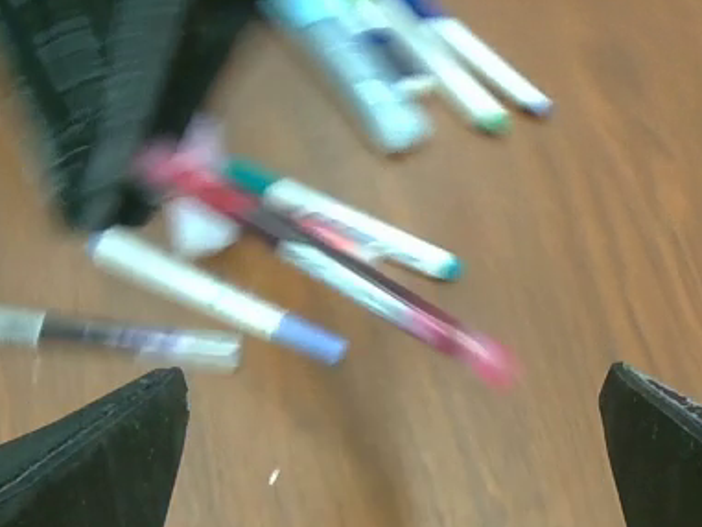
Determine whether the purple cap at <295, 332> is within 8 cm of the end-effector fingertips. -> no
